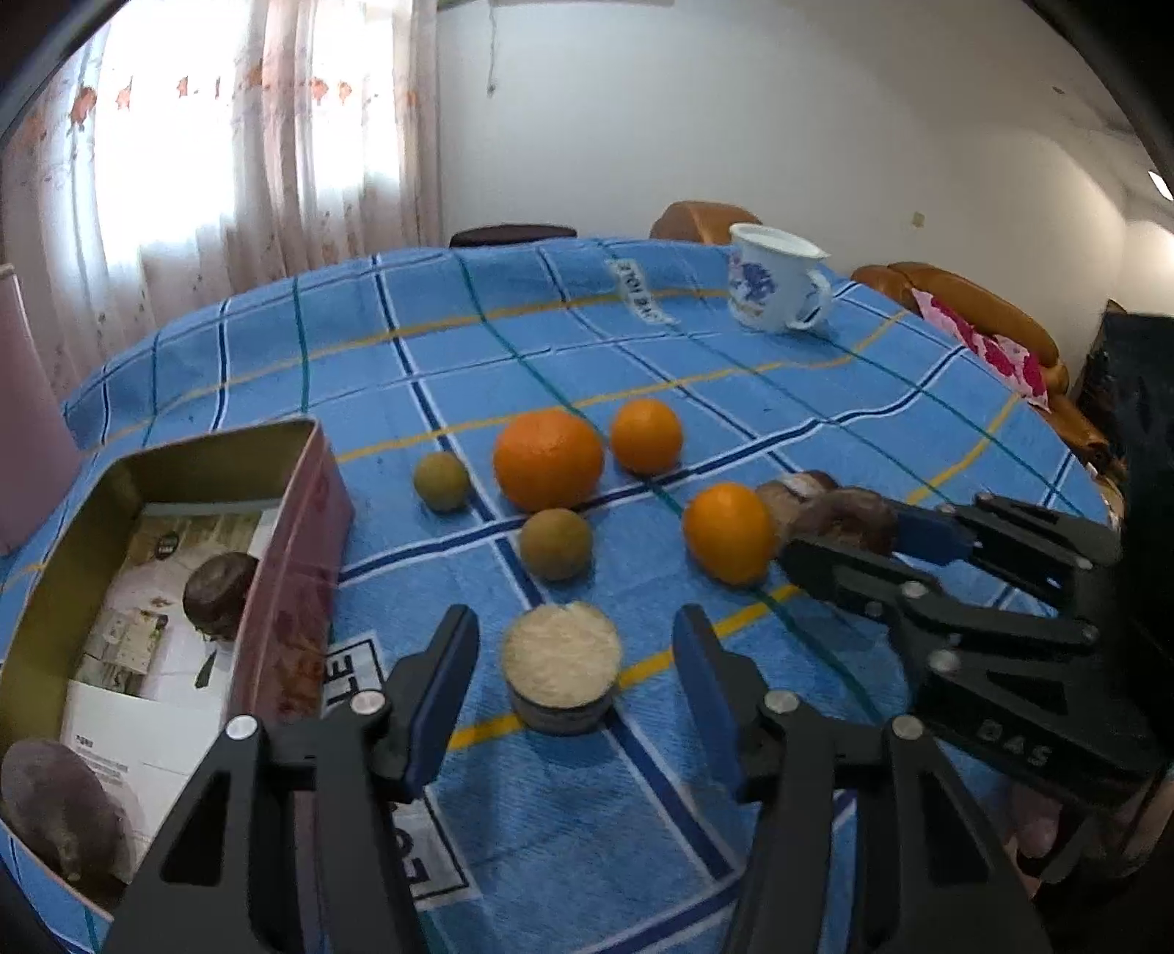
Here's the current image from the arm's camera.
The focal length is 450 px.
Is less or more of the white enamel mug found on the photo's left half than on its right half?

less

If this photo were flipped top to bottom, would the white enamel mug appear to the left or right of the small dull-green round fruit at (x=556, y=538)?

right

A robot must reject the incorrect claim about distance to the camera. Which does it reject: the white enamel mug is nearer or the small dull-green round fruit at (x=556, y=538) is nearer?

the white enamel mug is nearer

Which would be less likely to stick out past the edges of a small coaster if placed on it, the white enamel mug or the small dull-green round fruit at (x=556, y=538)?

the small dull-green round fruit

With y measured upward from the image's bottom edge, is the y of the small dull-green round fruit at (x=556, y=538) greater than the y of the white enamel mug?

no

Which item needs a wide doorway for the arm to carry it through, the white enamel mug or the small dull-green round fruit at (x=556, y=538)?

the white enamel mug

